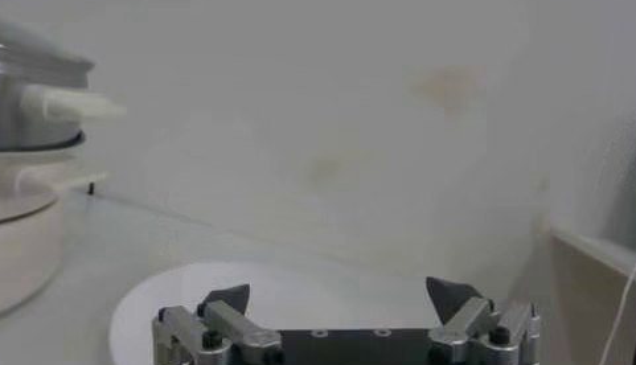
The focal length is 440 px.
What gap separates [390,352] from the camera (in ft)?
0.498

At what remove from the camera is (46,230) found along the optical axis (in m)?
0.385

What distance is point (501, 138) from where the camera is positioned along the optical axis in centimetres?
73.2

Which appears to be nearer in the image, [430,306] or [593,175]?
[430,306]

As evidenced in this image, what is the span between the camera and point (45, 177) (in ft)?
1.080

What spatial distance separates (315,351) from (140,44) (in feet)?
2.201

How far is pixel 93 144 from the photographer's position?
71.6 cm

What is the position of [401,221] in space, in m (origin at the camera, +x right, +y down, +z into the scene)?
(0.144, 0.067, 0.749)

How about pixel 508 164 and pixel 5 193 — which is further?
pixel 508 164

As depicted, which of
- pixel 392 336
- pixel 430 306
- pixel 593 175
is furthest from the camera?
pixel 593 175

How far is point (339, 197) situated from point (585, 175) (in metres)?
0.427

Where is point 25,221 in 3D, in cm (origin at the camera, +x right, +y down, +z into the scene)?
(-23.8, 3.2, 35.4)

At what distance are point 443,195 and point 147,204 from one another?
50.1 centimetres

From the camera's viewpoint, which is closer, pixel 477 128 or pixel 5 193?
pixel 5 193

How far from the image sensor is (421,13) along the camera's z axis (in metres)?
0.702

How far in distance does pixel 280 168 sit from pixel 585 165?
0.522m

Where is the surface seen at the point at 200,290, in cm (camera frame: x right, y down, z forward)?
(-12.8, 11.7, 47.2)

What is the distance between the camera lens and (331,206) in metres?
0.743

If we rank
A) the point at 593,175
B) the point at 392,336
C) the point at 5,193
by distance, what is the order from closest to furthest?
the point at 392,336 < the point at 5,193 < the point at 593,175

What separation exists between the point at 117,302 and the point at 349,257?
409 mm

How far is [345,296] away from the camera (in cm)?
59.2

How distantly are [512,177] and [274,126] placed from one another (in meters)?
0.414

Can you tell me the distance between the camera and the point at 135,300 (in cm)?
40.1
